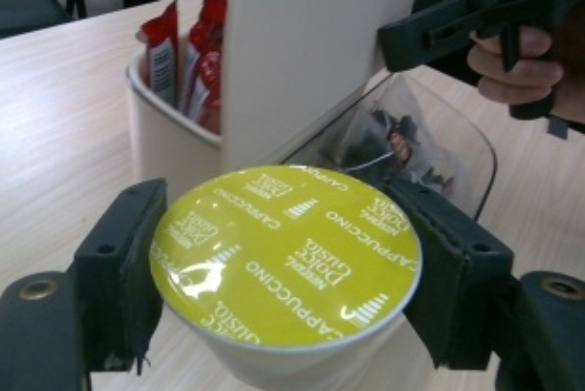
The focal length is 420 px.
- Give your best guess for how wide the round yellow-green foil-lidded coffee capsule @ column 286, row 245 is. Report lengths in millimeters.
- 47 mm
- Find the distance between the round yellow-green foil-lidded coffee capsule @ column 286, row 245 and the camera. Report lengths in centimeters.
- 7.3 cm
